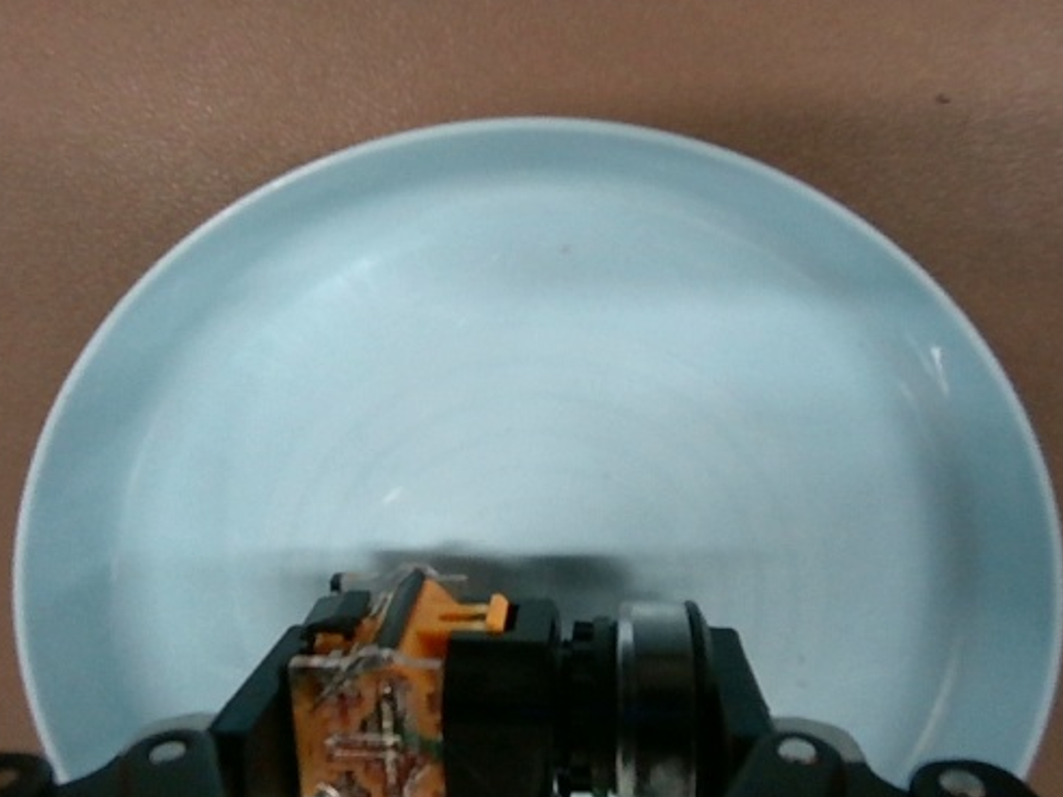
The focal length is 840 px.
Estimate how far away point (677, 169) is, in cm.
13.3
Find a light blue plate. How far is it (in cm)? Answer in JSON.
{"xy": [586, 363], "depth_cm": 14.6}
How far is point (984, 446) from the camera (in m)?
0.144
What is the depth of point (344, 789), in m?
0.130
